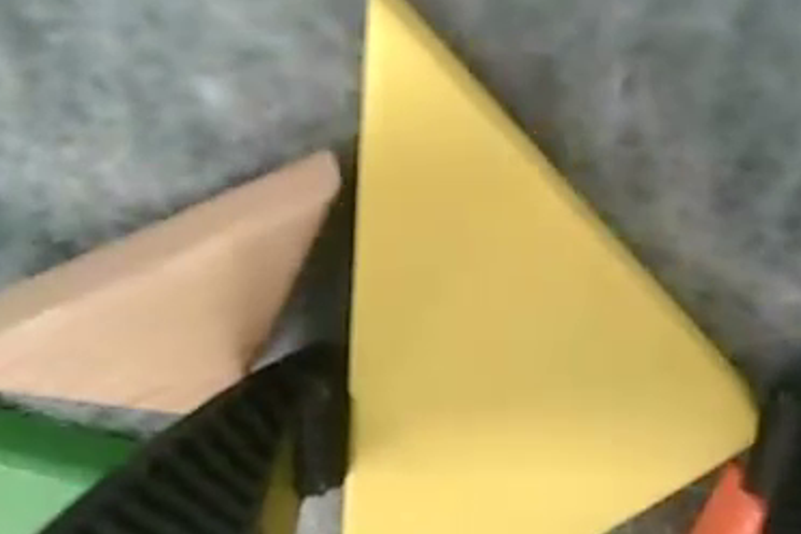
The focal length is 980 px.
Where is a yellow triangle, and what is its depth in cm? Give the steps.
Position in the image: (537, 395)
Opposite edges: (351, 334), (715, 351)
Size in the image = sqrt((715 - 351)**2 + (351 - 334)**2) = 364 px
Actual size ~ 3.9 cm
Depth = focal length * actual size / size in the image = 980 * 3.9 / 364 = 10.5 cm
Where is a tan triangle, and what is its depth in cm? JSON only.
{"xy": [153, 319], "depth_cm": 10.3}
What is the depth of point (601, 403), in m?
0.11
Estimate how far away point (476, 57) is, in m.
0.10
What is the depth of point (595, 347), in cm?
10.3
